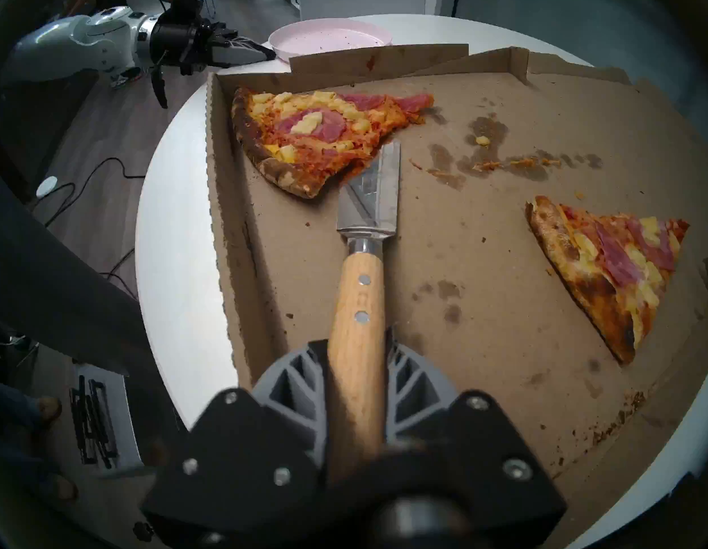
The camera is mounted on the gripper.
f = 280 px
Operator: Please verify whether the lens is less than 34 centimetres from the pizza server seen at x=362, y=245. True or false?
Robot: true
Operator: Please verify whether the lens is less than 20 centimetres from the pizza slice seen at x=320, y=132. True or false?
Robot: false
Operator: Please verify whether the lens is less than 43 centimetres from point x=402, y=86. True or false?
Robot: true
